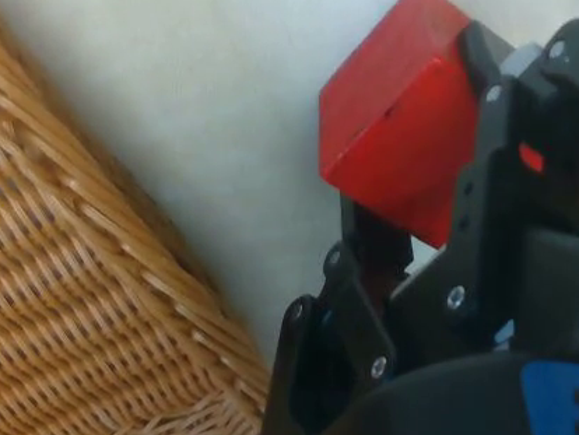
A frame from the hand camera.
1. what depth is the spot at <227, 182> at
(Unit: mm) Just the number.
298
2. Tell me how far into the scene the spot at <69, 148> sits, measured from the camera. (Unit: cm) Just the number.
22.1
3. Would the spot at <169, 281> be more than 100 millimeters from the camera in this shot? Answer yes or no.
Yes
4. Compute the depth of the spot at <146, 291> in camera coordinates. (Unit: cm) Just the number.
24.3
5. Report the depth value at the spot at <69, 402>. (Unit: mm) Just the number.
350
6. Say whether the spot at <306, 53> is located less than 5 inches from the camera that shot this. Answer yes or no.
No
